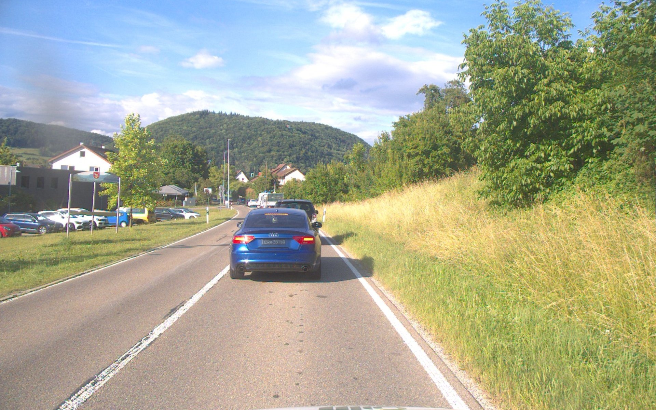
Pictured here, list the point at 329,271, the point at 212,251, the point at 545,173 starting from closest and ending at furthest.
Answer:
1. the point at 329,271
2. the point at 545,173
3. the point at 212,251

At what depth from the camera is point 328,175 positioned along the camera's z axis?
260ft

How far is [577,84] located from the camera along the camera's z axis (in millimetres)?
15947

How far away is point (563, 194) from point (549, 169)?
1.05 m

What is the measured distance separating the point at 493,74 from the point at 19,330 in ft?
41.1

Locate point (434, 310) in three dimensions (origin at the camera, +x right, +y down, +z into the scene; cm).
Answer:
(138, 140, 751)

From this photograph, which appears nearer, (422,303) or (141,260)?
(422,303)

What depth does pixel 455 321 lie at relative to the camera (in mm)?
6725

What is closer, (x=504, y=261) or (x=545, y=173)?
(x=504, y=261)

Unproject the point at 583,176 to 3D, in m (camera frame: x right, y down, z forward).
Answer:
(7.11, -0.67, 15.72)

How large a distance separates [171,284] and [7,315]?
10.8ft

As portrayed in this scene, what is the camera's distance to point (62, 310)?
774 cm

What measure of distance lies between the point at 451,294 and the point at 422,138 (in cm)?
3917

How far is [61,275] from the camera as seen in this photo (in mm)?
11477

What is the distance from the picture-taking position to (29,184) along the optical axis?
5851cm

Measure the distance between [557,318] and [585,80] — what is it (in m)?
11.4

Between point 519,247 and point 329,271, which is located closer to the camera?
point 519,247

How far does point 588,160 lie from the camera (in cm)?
1528

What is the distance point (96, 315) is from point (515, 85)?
12.3 metres

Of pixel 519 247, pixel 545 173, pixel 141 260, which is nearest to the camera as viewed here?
pixel 519 247

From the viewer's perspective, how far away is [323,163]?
79.8 m

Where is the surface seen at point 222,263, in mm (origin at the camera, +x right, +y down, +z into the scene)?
(-2755, 1469, 13728)

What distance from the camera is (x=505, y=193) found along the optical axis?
54.7 ft
